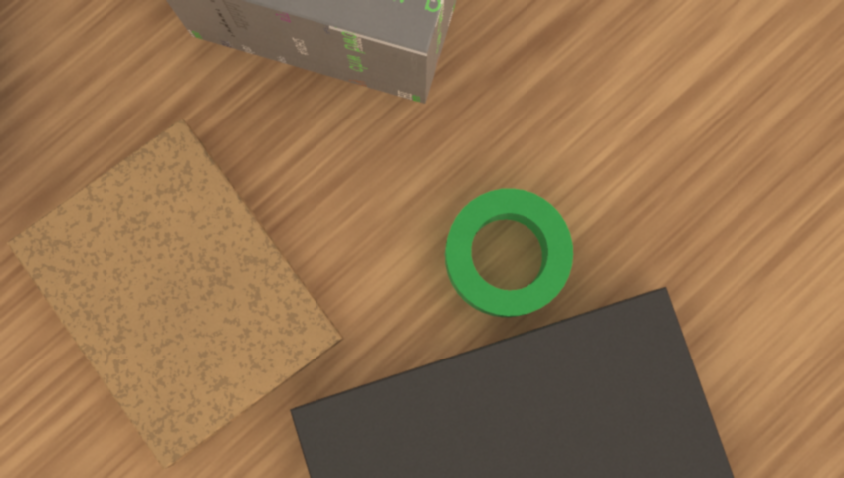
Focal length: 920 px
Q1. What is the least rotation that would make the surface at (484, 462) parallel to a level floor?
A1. about 0°

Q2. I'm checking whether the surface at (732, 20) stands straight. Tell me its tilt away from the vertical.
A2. about 90°

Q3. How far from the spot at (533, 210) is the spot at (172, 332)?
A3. about 157 mm

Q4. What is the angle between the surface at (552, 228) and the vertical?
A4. about 90°

